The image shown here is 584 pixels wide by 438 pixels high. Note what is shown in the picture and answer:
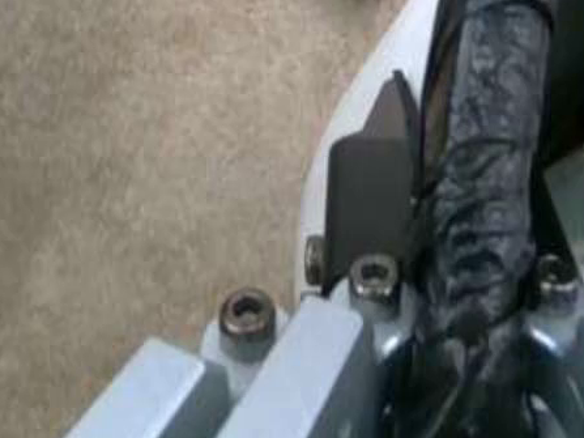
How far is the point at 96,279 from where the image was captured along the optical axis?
405 mm

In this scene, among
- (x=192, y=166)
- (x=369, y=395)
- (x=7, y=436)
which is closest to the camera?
(x=369, y=395)

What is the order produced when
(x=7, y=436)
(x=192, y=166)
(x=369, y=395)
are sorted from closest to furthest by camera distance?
(x=369, y=395)
(x=7, y=436)
(x=192, y=166)

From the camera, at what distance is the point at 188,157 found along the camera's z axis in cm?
43.0

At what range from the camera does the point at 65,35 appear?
0.442 metres

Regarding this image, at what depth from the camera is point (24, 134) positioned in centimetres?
42.2

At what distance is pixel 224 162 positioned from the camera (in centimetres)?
43.2

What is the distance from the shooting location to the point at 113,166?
1.387 ft

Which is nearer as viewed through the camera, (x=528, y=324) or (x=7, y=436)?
(x=528, y=324)

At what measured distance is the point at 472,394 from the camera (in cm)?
9.5

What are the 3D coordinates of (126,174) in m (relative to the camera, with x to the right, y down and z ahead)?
(-0.105, -0.022, 0.423)

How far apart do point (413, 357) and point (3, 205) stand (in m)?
0.365

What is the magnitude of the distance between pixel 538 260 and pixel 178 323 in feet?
1.062

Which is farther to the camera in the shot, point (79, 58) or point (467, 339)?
point (79, 58)

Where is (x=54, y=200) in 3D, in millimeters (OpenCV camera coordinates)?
(-146, -10, 414)

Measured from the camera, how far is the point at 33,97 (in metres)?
0.428

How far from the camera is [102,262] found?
40.8 cm

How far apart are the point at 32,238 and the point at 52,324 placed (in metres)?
0.043

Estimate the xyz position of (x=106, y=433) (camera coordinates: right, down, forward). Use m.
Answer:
(-0.021, 0.018, 0.078)

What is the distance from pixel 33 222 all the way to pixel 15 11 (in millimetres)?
116

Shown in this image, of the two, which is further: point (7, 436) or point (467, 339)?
point (7, 436)

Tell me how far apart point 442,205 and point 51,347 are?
336 mm
